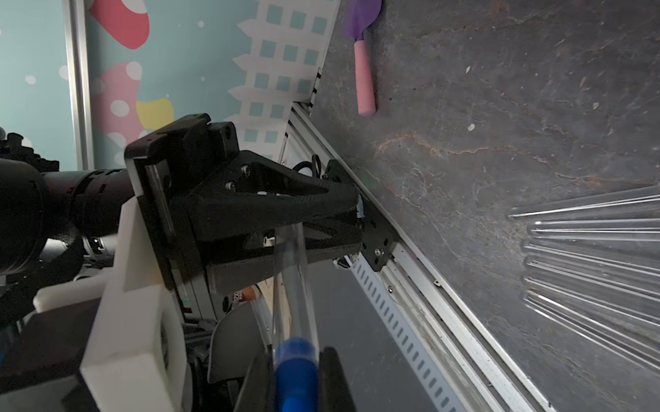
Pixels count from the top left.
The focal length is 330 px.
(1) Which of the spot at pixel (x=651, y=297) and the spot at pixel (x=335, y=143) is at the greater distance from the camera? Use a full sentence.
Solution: Out of the spot at pixel (x=651, y=297) and the spot at pixel (x=335, y=143), the one further from the camera is the spot at pixel (x=335, y=143).
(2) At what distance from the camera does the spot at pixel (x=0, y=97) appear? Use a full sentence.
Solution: In this image, the depth of the spot at pixel (x=0, y=97) is roughly 47.9 centimeters.
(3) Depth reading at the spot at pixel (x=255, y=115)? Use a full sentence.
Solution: Measured from the camera, the spot at pixel (x=255, y=115) is 71.5 centimeters away.
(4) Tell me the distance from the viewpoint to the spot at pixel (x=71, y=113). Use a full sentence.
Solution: The estimated depth of the spot at pixel (x=71, y=113) from the camera is 53.9 centimeters.
